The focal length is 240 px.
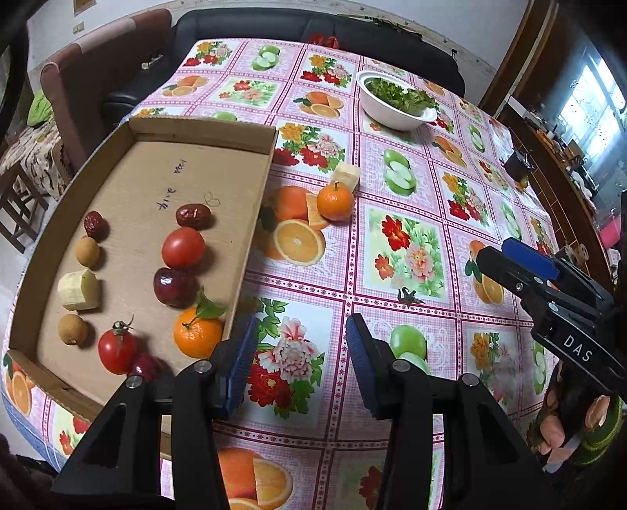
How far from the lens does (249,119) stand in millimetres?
292

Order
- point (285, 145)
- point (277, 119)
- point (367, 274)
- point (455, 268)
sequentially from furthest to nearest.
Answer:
point (277, 119)
point (285, 145)
point (455, 268)
point (367, 274)

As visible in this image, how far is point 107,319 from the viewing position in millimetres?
147

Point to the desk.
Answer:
(407, 314)

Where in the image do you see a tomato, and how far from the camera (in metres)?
(183, 246), 0.161 metres

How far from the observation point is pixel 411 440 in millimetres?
44

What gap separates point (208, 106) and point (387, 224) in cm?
30.4

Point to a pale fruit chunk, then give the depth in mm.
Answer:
(347, 176), 232 mm

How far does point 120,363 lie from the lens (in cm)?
11.4

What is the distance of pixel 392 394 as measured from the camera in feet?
0.22

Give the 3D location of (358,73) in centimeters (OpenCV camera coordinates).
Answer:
(9.6, -30.8, 31.2)

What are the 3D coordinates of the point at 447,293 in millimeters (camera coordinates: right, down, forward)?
(153, 38, 218)

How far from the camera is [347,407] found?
0.513 feet

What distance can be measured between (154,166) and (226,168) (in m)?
0.09

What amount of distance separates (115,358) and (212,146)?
0.24 meters

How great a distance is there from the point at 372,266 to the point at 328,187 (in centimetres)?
8.4

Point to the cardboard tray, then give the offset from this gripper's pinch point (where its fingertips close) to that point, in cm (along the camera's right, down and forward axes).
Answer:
(204, 133), offset (-11.3, -18.0, 10.9)

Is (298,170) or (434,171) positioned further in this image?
(434,171)

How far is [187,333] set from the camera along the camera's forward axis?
0.13 meters

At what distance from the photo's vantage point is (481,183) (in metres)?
0.33

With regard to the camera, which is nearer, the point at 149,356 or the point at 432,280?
the point at 149,356
